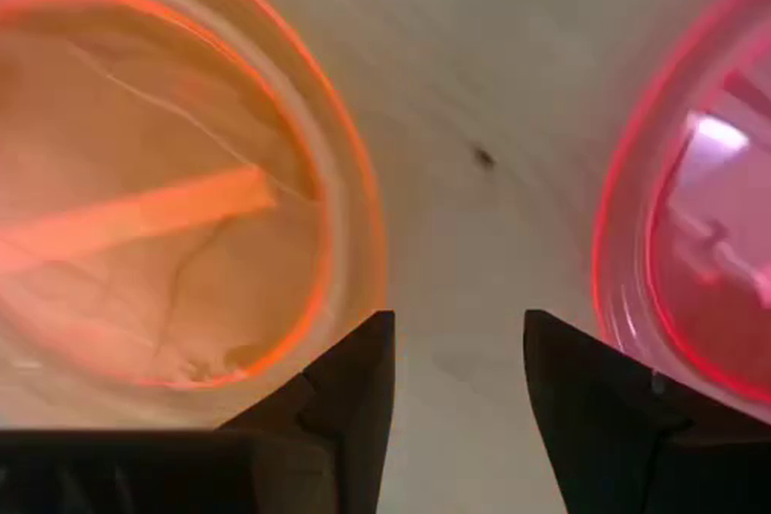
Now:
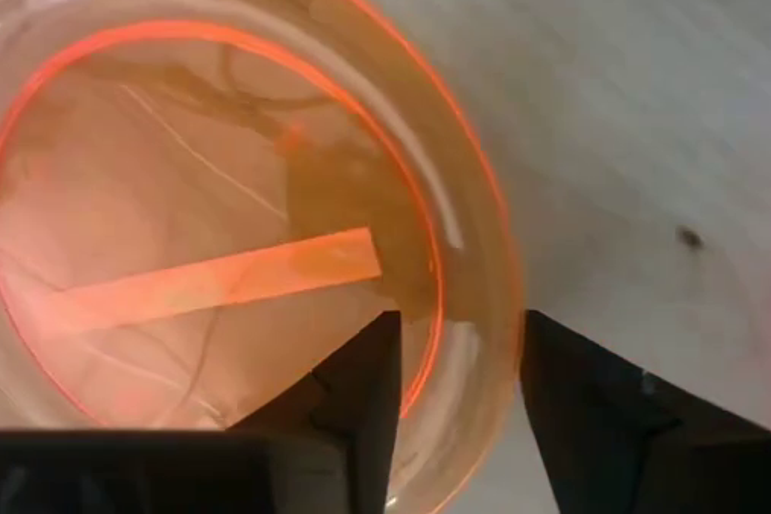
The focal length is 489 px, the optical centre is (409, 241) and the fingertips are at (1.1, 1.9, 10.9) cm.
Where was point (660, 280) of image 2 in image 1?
[467, 196]
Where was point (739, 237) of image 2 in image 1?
[520, 156]
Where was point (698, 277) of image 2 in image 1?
[493, 191]
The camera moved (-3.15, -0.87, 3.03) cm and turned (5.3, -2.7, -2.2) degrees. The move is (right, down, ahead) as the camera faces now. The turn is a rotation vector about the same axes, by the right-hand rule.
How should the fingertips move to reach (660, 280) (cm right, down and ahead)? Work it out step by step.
In image 1: (467, 196)
Lens distortion: small
With the camera's turn undone = (467, 196) rotated by (-5.3, 2.7, 2.2) degrees = (491, 244)
Parallax in x = 491 - 660 = -169 px
Pixels from centre = 491 - 409 = 82 px
Depth = (focal length * move right - pixels from centre * move ahead) / parallax = (489 * (-3.15) - 82 * 3.03) / (-169) = (-1540.35 - 248.46) / (-169) = -1788.81 / (-169) = 10.6 cm
Right of the camera = (x - centre x) * depth / focal length = (660 - 409) * 10.6 / 489 = 5.4 cm
Down from the camera = (y - centre y) * depth / focal length = (280 - 241) * 10.6 / 489 = 0.8 cm
Offset = (right, down, depth) - fingertips = (5.4, 0.8, 10.6) - (1.1, 1.9, 10.9) = (4.3, -1.1, -0.3) cm
Is that point where the fingertips would close? maybe
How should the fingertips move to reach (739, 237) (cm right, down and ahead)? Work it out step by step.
In image 1: (520, 156)
Lens distortion: small
With the camera's turn undone = (520, 156) rotated by (-5.3, 2.7, 2.2) degrees = (545, 206)
Parallax in x = 545 - 739 = -194 px
Pixels from centre = 545 - 409 = 136 px
Depth = (focal length * move right - pixels from centre * move ahead) / parallax = (489 * (-3.15) - 136 * 3.03) / (-194) = (-1540.35 - 412.08) / (-194) = -1952.43 / (-194) = 10.1 cm
Right of the camera = (x - centre x) * depth / focal length = (739 - 409) * 10.1 / 489 = 6.8 cm
Down from the camera = (y - centre y) * depth / focal length = (237 - 241) * 10.1 / 489 = -0.1 cm
Offset = (right, down, depth) - fingertips = (6.8, -0.1, 10.1) - (1.1, 1.9, 10.9) = (5.7, -2.0, -0.8) cm
Is that point where the fingertips would close? no
